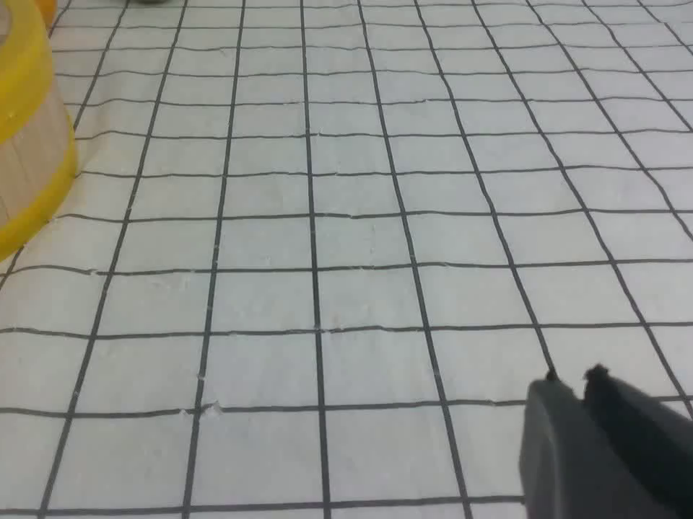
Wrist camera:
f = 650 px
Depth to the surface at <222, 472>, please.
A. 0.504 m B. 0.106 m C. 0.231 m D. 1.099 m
C

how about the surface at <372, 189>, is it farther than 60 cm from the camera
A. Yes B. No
B

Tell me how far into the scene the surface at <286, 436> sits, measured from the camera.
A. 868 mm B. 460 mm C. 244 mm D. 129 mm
C

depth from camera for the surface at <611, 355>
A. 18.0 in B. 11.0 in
B

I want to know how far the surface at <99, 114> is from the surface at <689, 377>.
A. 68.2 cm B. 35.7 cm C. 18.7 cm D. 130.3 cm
B

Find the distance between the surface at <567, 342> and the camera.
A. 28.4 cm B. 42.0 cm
A

